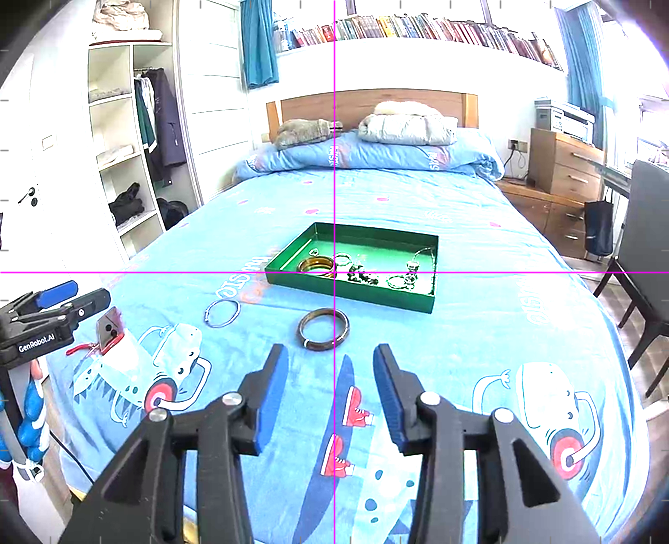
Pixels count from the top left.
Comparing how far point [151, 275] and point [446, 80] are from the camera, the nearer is point [151, 275].
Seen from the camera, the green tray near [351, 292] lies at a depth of 41.4cm.
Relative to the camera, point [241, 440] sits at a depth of 6.3cm.
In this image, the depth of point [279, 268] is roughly 50.7cm.
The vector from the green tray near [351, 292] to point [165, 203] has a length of 158.3cm.
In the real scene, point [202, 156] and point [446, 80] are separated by 176.3cm, point to point.
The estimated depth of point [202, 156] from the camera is 141.7cm.
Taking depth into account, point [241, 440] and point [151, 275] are 71.3cm apart.
